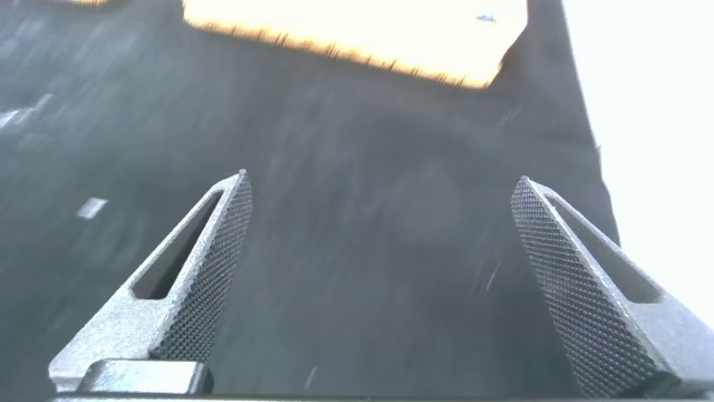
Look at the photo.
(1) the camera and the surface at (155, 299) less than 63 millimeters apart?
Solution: nope
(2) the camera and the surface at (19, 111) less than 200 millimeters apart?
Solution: nope
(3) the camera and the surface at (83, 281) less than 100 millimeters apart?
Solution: nope
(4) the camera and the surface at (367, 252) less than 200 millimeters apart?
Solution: nope
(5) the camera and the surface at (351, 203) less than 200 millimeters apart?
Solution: nope
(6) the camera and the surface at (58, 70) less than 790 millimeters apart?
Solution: yep
